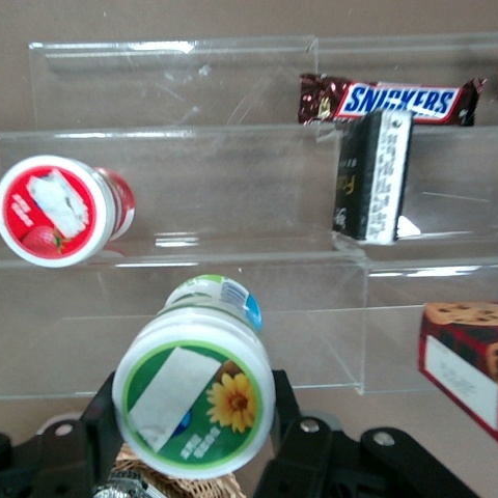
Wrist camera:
### Measure the width of the green gum from the image.
5.2 centimeters

